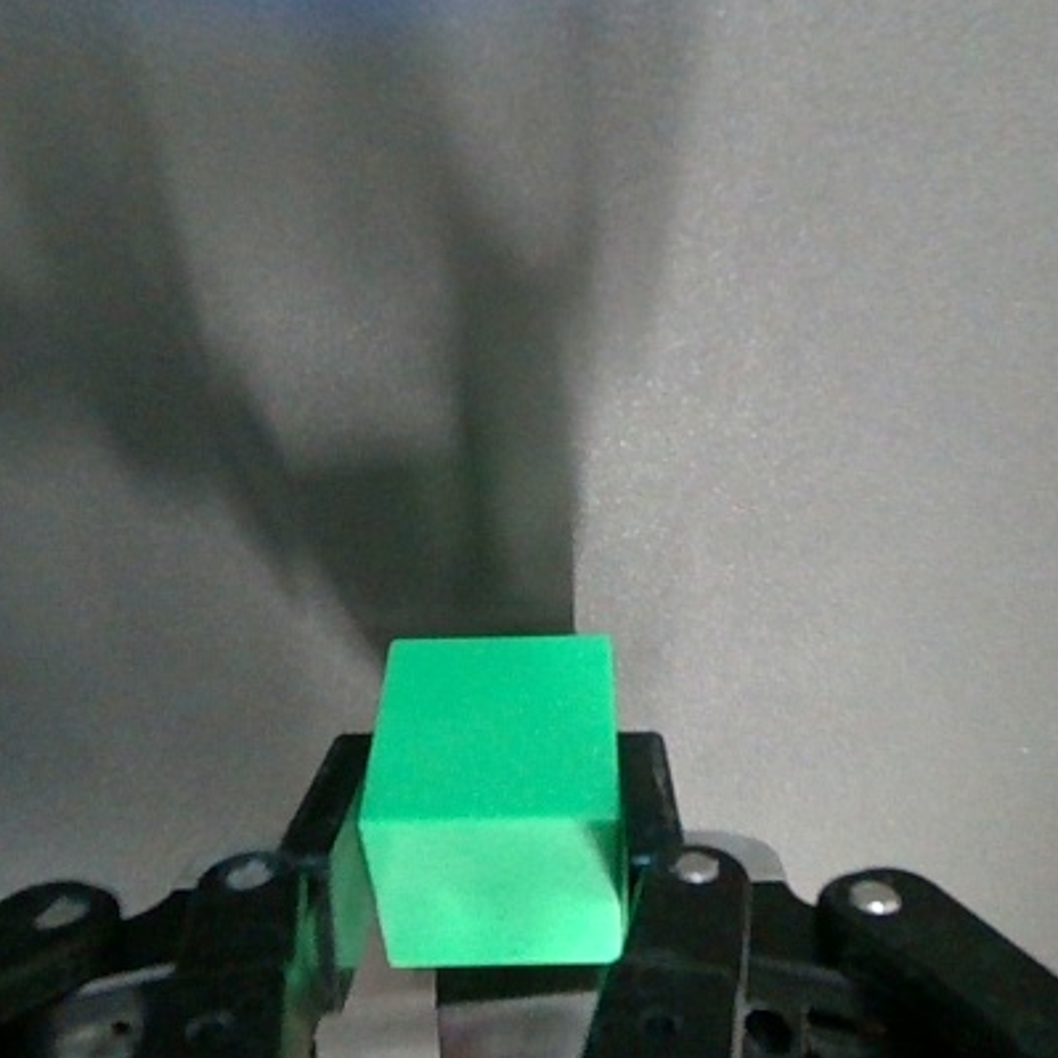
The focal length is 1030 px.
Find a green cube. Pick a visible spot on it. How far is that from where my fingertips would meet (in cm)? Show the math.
Where the fingertips would meet: at (500, 837), depth ~ 16.4 cm
Green cube: at (489, 802), depth ~ 13.5 cm
Ahead = object depth - fingertip depth = 13.5 - 16.4 = -2.9 cm
Right of the fingertips ~ 0.0 cm
Down from the fingertips ~ -1.6 cm
Distance = sqrt(ahead**2 + right**2 + down**2) = sqrt((-2.9)**2 + 0.0**2 + (-1.6)**2) = 3.3 cm
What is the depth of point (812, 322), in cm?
16.0
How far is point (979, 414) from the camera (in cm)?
17.3
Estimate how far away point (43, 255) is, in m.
0.142
